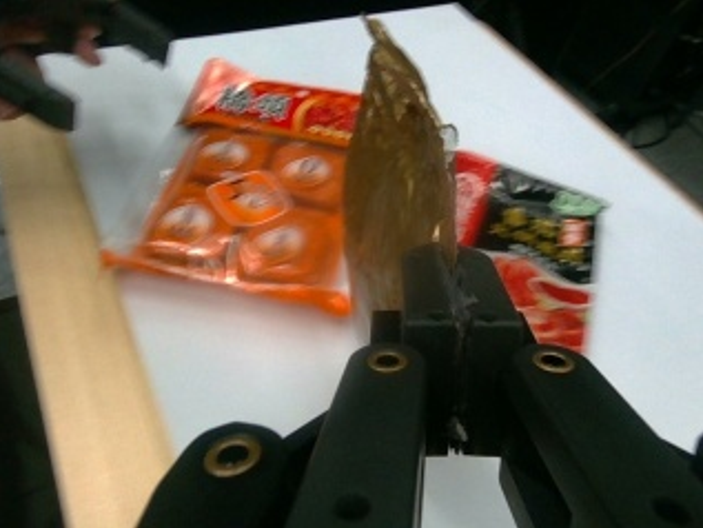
- Distance from camera: which is greater, the surface at 233,54 or the surface at 52,469?
- The surface at 233,54
- Depth difference? the surface at 522,112 vs. the surface at 586,280. Measure in centimeters. No need to be exact. Spell it out.
- Sixteen centimetres
- What's the distance from my viewpoint to the surface at 45,85? Measure in centimeters. No need to be exact. Spell it out.
- Twenty-seven centimetres
- What's the depth of the surface at 460,393 in this frame? Measure in centimeters. No need to be exact. Spell it out.
- Eight centimetres
- Distance, the surface at 52,469 to the surface at 45,85? Measure in centimeters. No need to be exact. Spell it out.
- Twenty-three centimetres
- 20 centimetres — is the surface at 642,309 closer than that to the camera? Yes or no?
- No
